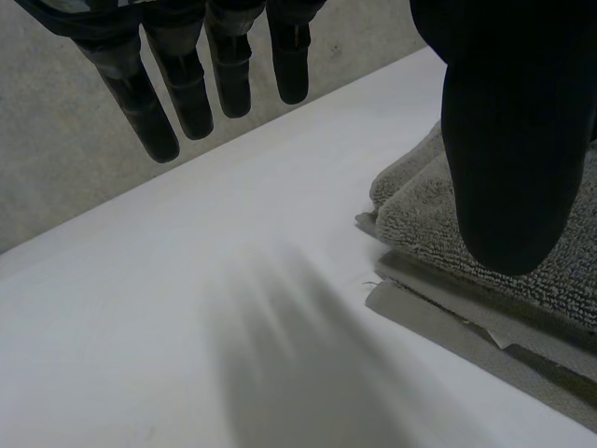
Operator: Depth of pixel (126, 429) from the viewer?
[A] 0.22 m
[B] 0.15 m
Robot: A
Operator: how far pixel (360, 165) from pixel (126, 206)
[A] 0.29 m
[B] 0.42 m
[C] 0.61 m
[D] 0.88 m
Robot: B
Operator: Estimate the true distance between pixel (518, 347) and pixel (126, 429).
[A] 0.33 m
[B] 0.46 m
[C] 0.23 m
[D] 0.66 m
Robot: C
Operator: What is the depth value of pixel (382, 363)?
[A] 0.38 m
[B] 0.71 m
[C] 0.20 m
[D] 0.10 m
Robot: C
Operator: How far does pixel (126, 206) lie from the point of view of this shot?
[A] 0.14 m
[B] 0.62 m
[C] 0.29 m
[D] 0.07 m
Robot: B
